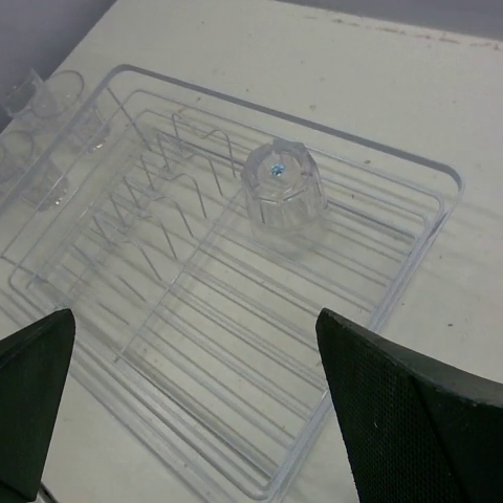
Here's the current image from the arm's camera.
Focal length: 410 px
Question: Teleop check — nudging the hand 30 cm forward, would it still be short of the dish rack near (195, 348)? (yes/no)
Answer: no

